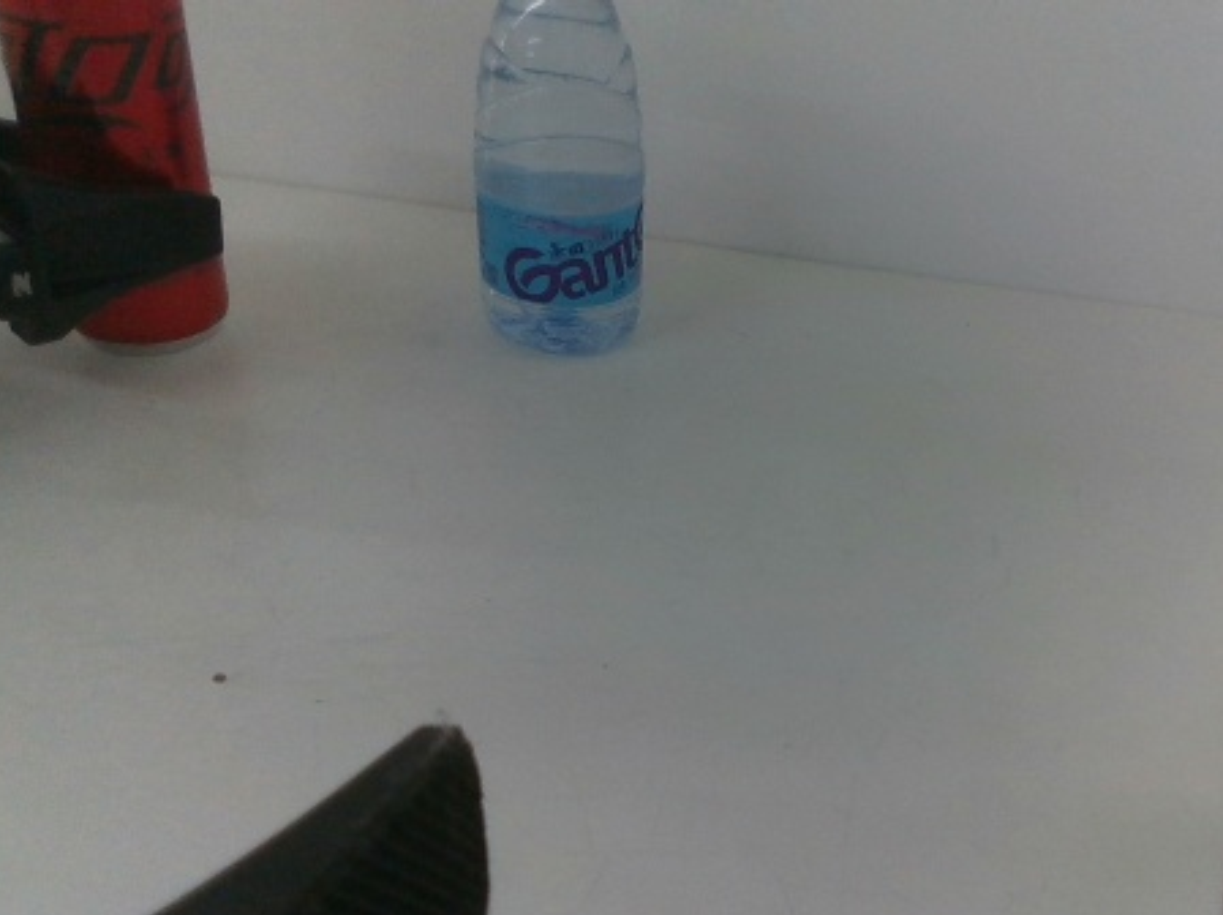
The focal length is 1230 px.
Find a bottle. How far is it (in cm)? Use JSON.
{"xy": [557, 91], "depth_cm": 45.9}
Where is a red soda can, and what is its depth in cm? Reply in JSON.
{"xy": [96, 53], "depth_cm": 40.4}
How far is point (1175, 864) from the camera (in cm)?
32.0
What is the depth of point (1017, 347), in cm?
58.4
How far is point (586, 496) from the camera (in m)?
0.435
